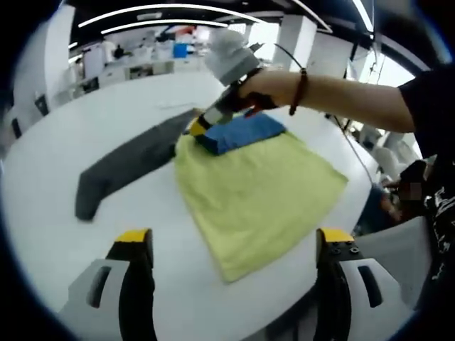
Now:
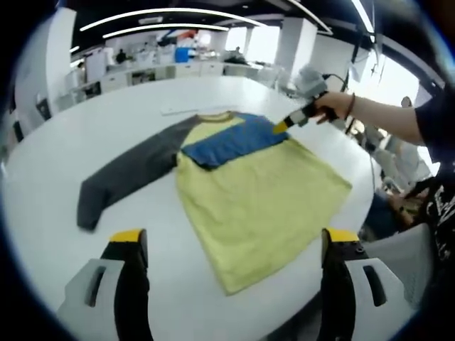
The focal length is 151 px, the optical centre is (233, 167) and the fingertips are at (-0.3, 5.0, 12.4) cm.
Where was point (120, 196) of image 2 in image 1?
[119, 186]
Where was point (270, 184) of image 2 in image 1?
[267, 175]
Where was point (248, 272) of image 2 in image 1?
[247, 261]
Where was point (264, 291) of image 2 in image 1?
[262, 280]
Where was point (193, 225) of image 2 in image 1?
[192, 214]
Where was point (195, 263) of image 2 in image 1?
[194, 251]
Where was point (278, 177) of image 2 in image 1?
[275, 169]
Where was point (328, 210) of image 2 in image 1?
[324, 203]
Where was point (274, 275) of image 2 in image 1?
[272, 264]
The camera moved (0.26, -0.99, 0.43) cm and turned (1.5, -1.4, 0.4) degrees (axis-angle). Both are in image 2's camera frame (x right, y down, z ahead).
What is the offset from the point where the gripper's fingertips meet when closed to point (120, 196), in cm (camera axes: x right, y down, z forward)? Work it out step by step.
In image 1: (119, 186)
Lens distortion: too large to triangulate
Estimated depth ≈ 20.1 cm
Right of the camera ≈ -19.1 cm
Down from the camera ≈ 5.0 cm
From the fingertips = (right, down, depth) - fingertips = (-19.1, 5.0, 20.1) - (-0.3, 5.0, 12.4) = (-18.8, 0.0, 7.7) cm
Between the fingers? no
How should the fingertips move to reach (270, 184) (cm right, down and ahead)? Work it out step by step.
In image 1: (267, 175)
Lens distortion: small
With the camera's turn undone = (267, 175) rotated by (-1.5, 1.4, -0.4) degrees = (271, 179)
Shift in y = 179 - 184 = -5 px, too small to triangulate
Estimated depth ≈ 27.9 cm
Right of the camera ≈ 7.0 cm
Down from the camera ≈ 3.2 cm
From the fingertips = (right, down, depth) - fingertips = (7.0, 3.2, 27.9) - (-0.3, 5.0, 12.4) = (7.3, -1.8, 15.5) cm
Between the fingers? no
